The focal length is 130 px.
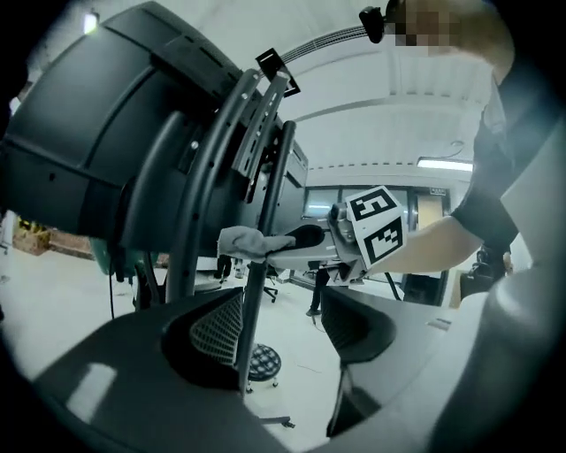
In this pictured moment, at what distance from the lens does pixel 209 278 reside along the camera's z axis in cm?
231.4

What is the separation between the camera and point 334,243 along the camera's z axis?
0.178 m

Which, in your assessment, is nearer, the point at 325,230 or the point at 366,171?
the point at 325,230

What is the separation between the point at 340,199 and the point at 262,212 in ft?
10.897

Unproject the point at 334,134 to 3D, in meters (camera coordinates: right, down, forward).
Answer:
(0.885, -1.548, 1.928)

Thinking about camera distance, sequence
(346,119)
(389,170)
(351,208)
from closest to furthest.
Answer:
(351,208) < (346,119) < (389,170)

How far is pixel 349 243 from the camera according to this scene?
0.536 feet

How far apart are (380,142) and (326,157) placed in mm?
1138

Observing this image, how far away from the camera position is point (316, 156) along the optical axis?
2.703 meters

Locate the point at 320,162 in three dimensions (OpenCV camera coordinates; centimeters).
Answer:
(88.6, -146.6, 289.1)

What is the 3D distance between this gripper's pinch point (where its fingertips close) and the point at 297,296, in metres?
2.826

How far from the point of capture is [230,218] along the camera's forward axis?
14.72 inches

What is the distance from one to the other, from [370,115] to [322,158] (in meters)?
1.441

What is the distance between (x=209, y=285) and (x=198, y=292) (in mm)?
112

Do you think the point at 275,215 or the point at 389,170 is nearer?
the point at 275,215

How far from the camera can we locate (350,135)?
186.7 cm

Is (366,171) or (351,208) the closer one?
(351,208)

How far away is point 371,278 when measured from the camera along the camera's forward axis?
2.592m

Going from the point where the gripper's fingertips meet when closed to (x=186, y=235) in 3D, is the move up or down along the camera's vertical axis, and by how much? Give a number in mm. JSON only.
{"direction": "up", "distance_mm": 36}

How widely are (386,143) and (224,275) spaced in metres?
3.847

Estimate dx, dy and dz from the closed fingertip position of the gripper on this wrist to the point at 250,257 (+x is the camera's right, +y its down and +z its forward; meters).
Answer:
(-0.057, -0.004, 0.089)

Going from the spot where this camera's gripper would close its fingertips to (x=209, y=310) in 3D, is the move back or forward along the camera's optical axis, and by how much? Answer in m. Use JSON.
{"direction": "back", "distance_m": 0.057}

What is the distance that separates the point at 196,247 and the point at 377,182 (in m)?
3.524

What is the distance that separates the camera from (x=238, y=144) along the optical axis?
347 millimetres

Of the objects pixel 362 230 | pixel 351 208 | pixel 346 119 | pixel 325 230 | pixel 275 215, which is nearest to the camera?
pixel 362 230

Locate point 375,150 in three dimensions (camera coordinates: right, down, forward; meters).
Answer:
(1.735, -1.389, 2.014)

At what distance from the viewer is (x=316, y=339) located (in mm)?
1285
